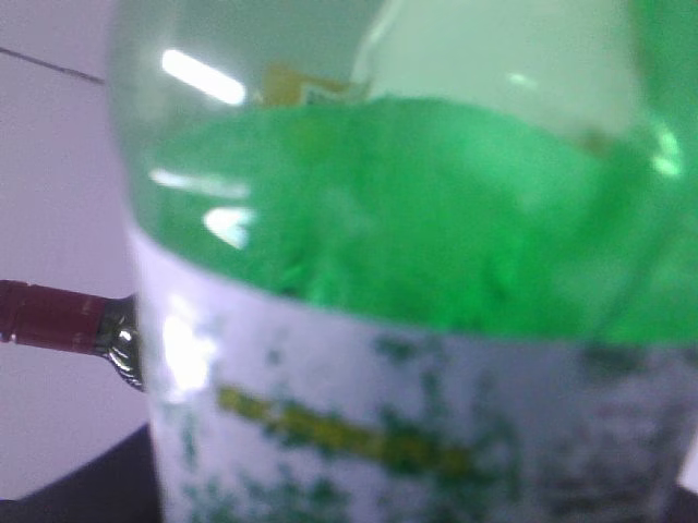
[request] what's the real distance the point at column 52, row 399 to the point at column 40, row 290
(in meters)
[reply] 0.263 meters
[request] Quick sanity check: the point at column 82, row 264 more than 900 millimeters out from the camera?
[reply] no
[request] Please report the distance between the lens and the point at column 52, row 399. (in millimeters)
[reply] 474 millimeters
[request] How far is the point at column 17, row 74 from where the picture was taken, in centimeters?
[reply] 35.9 centimeters
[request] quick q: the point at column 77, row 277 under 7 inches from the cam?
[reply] no
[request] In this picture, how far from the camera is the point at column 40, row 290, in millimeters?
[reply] 263 millimeters
